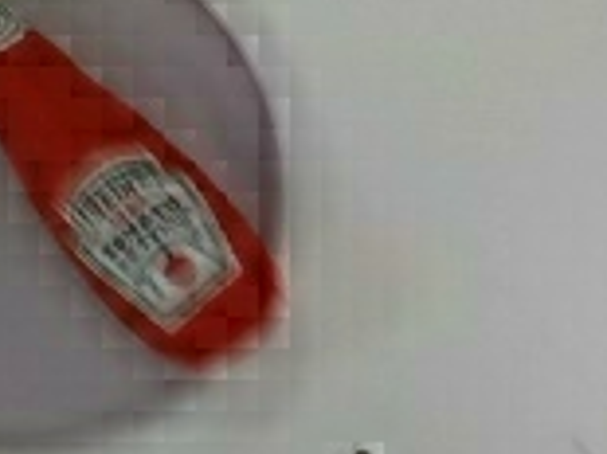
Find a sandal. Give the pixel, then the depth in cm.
can't see any sandal
Please give distance of the surface at x=334, y=350 from the surface at x=401, y=48. (Unit: cm)
14.6 cm
Depth reading at the surface at x=131, y=45? (Unit: cm)
57.3 cm
Estimate the distance that separates the ketchup seen at x=115, y=181 and the surface at x=326, y=275. (Unit: cm)
11.3 cm
